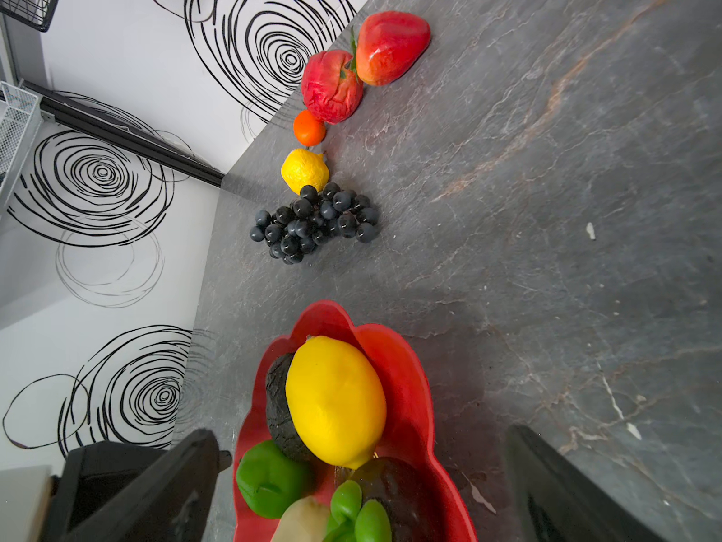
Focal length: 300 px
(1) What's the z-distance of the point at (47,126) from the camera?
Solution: 65.6 cm
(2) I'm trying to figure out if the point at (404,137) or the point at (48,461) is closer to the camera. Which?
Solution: The point at (404,137)
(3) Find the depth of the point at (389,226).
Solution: 28.2 cm
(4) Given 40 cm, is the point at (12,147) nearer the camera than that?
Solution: No
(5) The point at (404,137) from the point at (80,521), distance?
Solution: 33.9 cm
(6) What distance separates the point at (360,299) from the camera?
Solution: 28.8 cm
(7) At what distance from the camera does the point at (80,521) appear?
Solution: 16.2 cm
